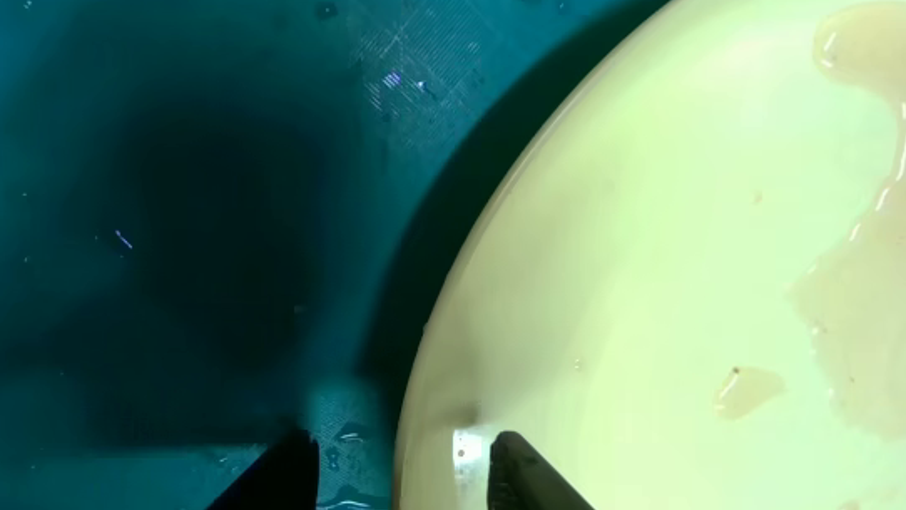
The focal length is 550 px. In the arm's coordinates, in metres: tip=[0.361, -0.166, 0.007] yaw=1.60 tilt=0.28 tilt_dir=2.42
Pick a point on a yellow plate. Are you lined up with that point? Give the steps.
Yellow plate: at (669, 296)
Going straight down, the gripper lands at: (390, 432)
Gap right in the picture ≈ 0.055 m
Gap up in the picture ≈ 0.024 m
Picture right, in the arm's axes = (cos(yaw), sin(yaw)) = (cos(1.60), sin(1.60)) = (-0.029, 1.000)
Picture up, in the arm's axes = (-sin(yaw), cos(yaw)) = (-1.000, -0.029)
Move = gap right * picture right + gap up * picture up = 0.055 * (-0.029, 1.000) + 0.024 * (-1.000, -0.029) = (-0.026, 0.054) m
Goal = tip + move = (0.361, -0.166) + (-0.026, 0.054) = (0.335, -0.112) m
Distance to move = sqrt((-0.026)^2 + 0.054^2) = 0.060 m
Lined up (within 0.02 m)? 0.060 >= 0.02, so no
